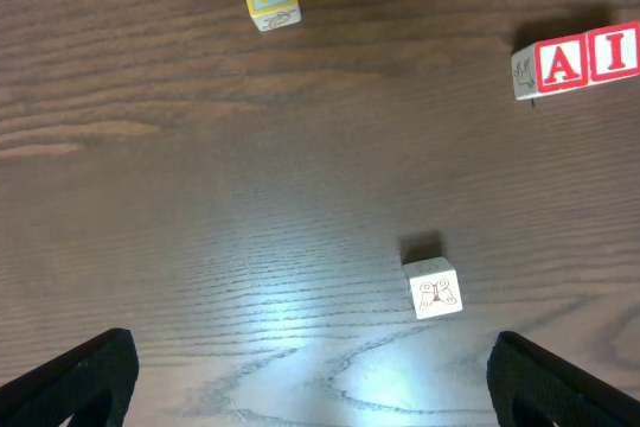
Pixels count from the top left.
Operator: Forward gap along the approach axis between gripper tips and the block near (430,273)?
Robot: Roughly 5.3 in.
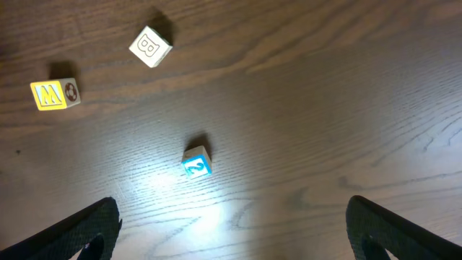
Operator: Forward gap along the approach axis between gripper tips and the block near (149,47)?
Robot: Roughly 7.1 in.
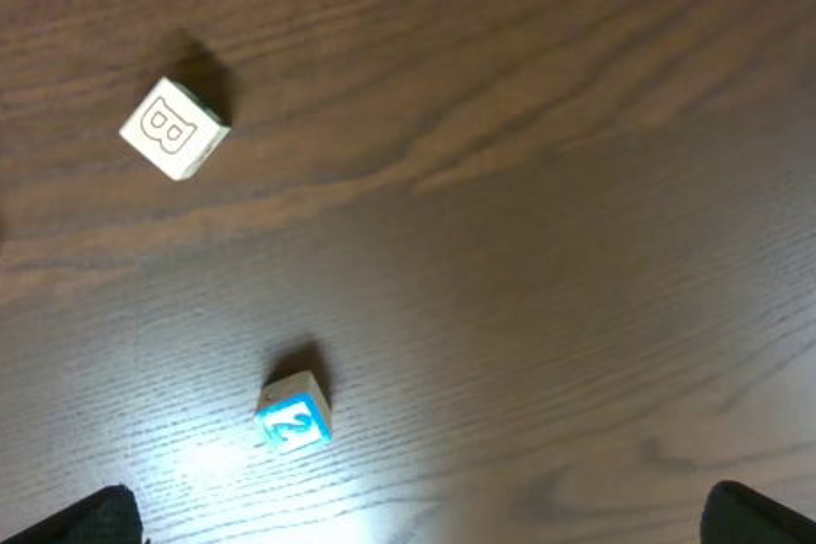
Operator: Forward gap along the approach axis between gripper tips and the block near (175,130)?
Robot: Roughly 7.0 in.
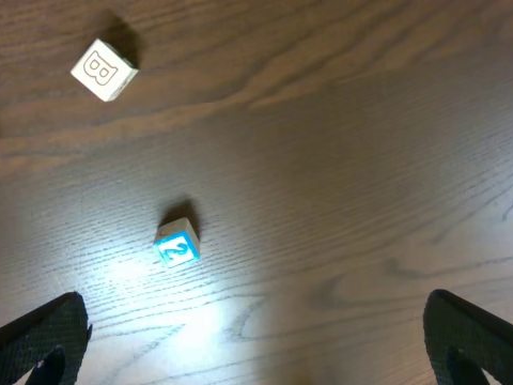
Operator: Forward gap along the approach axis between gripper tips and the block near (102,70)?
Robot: Roughly 6.9 in.
